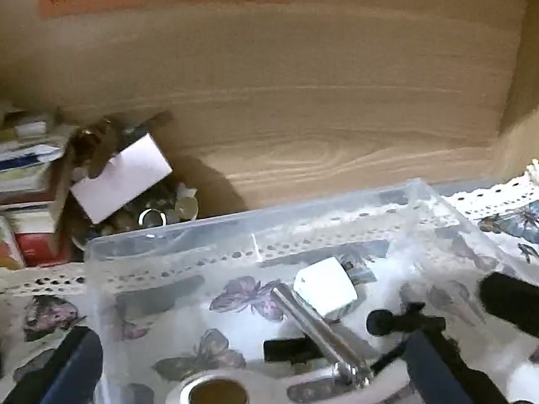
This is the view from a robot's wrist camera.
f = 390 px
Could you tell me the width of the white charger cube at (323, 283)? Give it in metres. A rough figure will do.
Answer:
0.03 metres
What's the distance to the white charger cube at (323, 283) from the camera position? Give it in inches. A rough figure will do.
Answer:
10 inches
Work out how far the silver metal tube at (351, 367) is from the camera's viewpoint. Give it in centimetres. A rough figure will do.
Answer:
20 centimetres
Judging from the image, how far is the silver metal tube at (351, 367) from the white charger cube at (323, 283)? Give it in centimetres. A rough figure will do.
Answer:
7 centimetres
